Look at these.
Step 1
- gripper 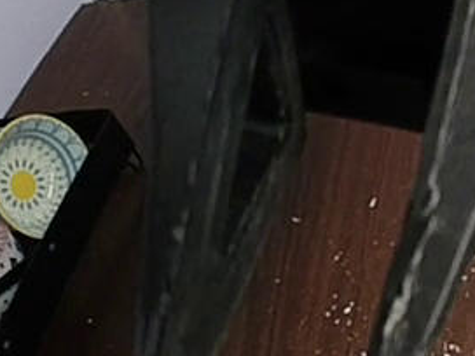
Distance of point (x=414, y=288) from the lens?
6.7 cm
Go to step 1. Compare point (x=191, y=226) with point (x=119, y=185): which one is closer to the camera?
Point (x=191, y=226)
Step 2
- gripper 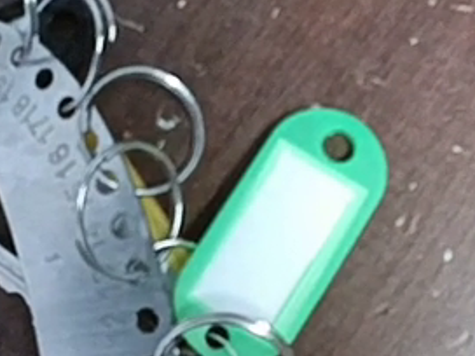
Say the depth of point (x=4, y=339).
10.8 cm
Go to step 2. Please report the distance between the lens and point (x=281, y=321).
9.6 cm
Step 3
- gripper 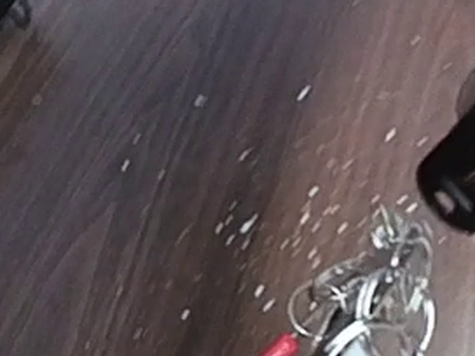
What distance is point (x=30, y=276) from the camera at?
33.4 cm
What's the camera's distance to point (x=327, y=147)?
35.7 cm
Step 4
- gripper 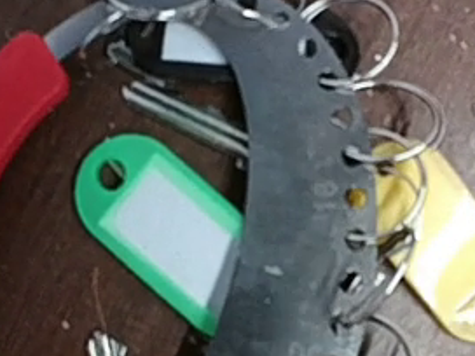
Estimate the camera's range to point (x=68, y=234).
11.4 cm
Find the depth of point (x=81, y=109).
11.9 cm
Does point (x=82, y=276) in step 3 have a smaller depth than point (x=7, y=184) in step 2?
No
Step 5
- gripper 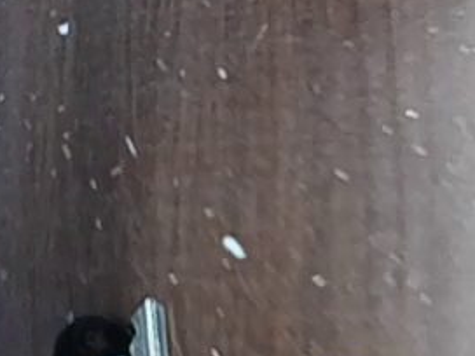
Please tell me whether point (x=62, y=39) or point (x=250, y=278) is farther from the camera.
Point (x=62, y=39)
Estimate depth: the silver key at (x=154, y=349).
12.3 cm
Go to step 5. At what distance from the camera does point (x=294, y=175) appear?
12.6 cm
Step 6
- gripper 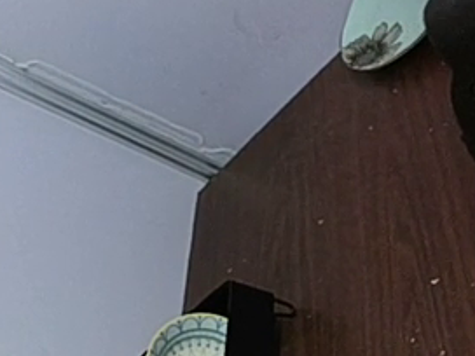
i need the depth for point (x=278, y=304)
61.6 cm
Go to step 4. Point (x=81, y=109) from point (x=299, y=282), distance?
5.7 cm
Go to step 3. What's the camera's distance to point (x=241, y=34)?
42.1 cm
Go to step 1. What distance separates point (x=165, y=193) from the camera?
7.9 cm
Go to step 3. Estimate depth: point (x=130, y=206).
35.1 cm
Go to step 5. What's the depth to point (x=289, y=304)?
12.1 cm
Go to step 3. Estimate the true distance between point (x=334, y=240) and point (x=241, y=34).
17.9 cm
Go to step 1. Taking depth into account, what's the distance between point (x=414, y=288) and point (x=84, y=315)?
48.9 cm
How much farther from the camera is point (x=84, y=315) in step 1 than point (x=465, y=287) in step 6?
11.1 cm
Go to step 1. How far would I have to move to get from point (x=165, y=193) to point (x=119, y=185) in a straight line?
53.8 cm
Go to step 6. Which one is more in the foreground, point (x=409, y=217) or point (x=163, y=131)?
Point (x=409, y=217)
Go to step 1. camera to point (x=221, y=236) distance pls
9.1 cm
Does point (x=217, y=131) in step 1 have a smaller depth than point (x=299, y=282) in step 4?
Yes
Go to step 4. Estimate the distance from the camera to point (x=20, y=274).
11.2 cm
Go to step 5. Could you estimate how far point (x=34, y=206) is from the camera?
13.7 cm
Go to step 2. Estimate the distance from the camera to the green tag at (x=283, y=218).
9.8 cm
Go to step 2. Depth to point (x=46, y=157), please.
10.1 cm
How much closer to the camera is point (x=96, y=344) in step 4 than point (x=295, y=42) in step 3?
29.9 cm
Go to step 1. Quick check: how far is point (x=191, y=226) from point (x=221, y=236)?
1.3 cm
